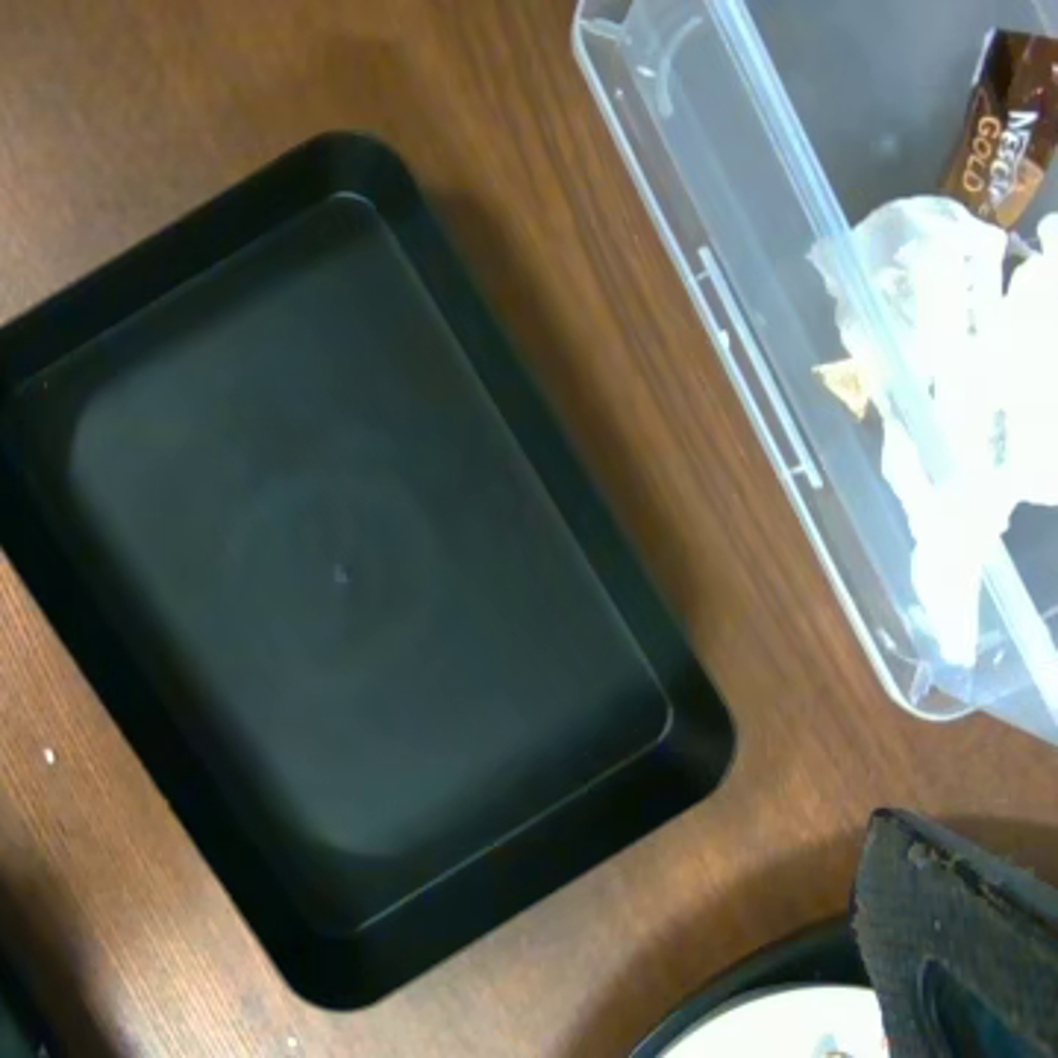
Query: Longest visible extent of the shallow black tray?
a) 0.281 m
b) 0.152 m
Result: a)
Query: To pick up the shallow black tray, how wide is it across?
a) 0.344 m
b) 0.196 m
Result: b)
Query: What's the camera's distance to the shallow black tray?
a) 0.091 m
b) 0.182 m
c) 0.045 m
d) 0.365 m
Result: d)
